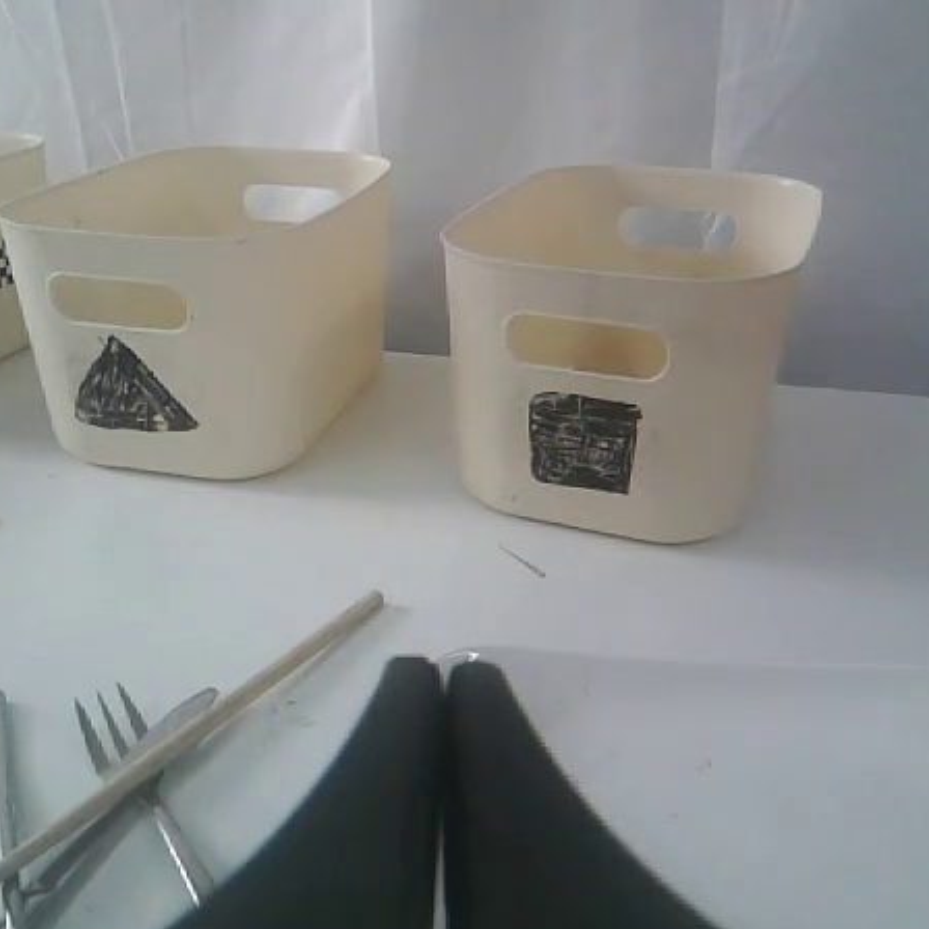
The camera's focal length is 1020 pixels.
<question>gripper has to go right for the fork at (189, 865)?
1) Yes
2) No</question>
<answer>2)</answer>
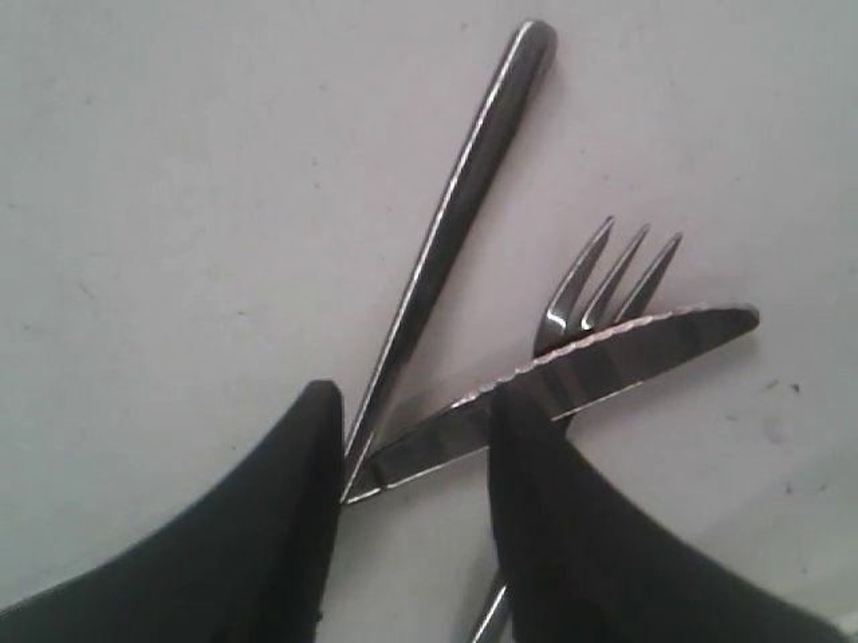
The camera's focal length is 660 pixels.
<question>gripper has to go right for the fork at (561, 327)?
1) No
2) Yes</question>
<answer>2)</answer>
